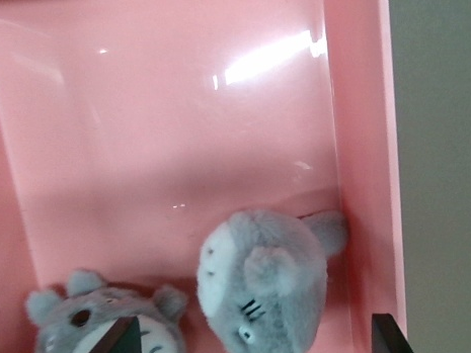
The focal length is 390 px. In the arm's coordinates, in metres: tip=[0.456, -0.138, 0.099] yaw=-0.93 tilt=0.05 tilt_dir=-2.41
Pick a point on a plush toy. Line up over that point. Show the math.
Plush toy: at (262, 264)
Where the gripper would land: (258, 292)
Gap right in the picture ~ 0.002 m
Gap up in the picture ~ 0.014 m
Picture right, in the arm's axes = (cos(yaw), sin(yaw)) = (cos(-0.93), sin(-0.93)) = (0.598, -0.802)
Picture up, in the arm's axes = (-sin(yaw), cos(yaw)) = (0.802, 0.598)
Move = gap right * picture right + gap up * picture up = 0.002 * (0.598, -0.802) + 0.014 * (0.802, 0.598) = (0.012, 0.007) m
Goal = tip + move = (0.456, -0.138) + (0.012, 0.007) = (0.468, -0.131) m
Length of the move = sqrt(0.012**2 + 0.007**2) = 0.014 m
Lined up to begin with (within 0.02 m)? 0.014 < 0.02, so yes
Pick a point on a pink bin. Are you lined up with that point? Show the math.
Pink bin: at (156, 86)
Where the gripper would land: (258, 292)
Gap right in the picture ~ -0.067 m
Gap up in the picture ~ 0.105 m
Picture right, in the arm's axes = (cos(yaw), sin(yaw)) = (cos(-0.93), sin(-0.93)) = (0.598, -0.802)
Picture up, in the arm's axes = (-sin(yaw), cos(yaw)) = (0.802, 0.598)
Move = gap right * picture right + gap up * picture up = -0.067 * (0.598, -0.802) + 0.105 * (0.802, 0.598) = (0.044, 0.117) m
Goal = tip + move = (0.456, -0.138) + (0.044, 0.117) = (0.500, -0.021) m
Length of the move = sqrt(0.044**2 + 0.117**2) = 0.125 m
Lined up (within 0.02 m)? 0.125 >= 0.02, so no
